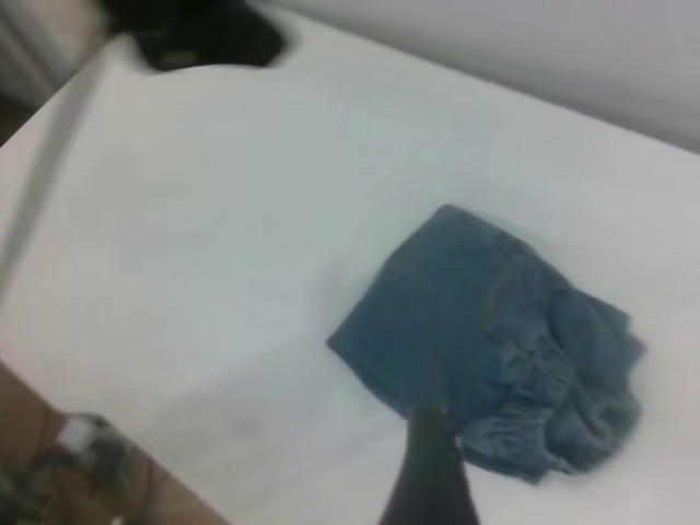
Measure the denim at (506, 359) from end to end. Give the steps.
Actual size ~ 26.9 cm
Edges: (381, 271), (623, 442)
Apparent size = sqrt((623 - 381)**2 + (442 - 271)**2) = 296 px
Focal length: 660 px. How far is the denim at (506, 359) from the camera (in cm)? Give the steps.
Distance from the camera = focal length * actual size / apparent size = 660 * 26.9 / 296 = 60.0 cm
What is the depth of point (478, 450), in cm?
57.2
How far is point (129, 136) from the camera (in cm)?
95.7
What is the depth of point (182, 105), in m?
0.963
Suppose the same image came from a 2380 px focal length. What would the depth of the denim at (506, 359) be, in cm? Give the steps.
Distance from the camera = focal length * actual size / apparent size = 2380 * 26.9 / 296 = 216.3 cm
